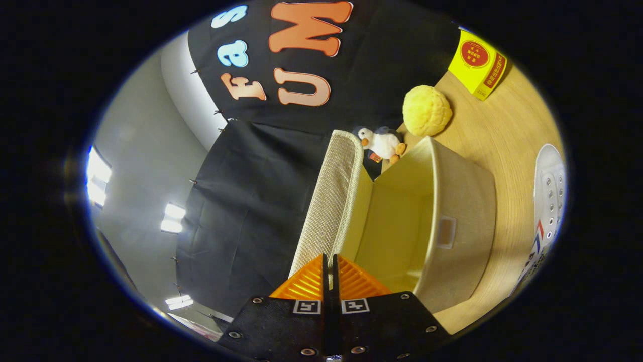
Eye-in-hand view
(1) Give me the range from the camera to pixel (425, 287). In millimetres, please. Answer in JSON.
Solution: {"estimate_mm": 105}
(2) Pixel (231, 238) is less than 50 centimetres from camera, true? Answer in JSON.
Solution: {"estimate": false}
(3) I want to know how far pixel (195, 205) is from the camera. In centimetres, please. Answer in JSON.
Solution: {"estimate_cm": 101.4}
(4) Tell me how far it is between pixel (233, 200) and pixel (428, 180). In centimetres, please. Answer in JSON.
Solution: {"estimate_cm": 117.9}
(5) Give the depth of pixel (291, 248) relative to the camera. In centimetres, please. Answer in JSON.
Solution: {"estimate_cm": 97.4}
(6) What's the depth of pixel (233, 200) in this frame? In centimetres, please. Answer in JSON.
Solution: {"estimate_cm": 105.5}
